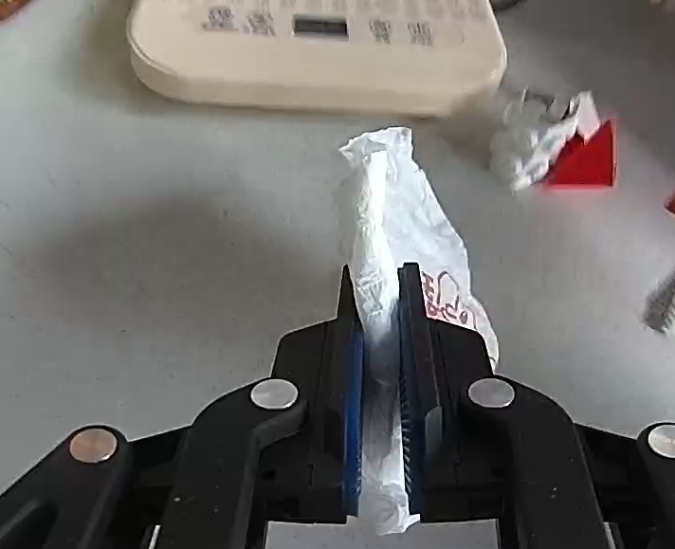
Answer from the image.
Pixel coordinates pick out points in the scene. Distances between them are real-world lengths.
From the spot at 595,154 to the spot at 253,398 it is 199 millimeters.
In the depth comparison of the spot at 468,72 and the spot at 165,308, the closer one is the spot at 165,308.
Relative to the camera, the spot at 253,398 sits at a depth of 80 millimeters.
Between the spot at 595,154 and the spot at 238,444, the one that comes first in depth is the spot at 238,444.
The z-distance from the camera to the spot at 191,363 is 191 millimeters.
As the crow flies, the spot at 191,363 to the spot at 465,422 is 131 millimeters.
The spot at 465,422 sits 78 millimeters from the camera.
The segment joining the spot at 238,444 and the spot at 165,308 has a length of 138 millimeters.
